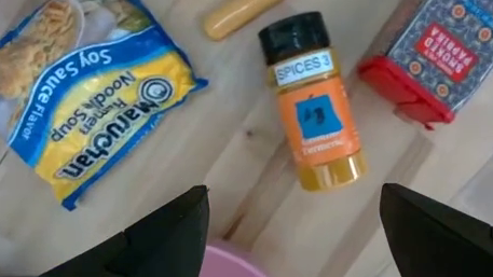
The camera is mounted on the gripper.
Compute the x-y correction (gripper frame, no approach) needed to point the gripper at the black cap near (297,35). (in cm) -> 1 centimetre right and 4 centimetres up
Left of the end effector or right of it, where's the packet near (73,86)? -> left
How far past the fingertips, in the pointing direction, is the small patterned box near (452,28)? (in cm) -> 13 centimetres
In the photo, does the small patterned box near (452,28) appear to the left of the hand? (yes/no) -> no
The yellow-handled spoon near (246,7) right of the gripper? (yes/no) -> no
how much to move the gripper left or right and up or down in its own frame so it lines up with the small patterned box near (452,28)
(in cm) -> 10 centimetres right and 5 centimetres up
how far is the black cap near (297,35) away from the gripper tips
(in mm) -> 136 millimetres
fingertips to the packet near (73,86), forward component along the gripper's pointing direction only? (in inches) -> 5 inches
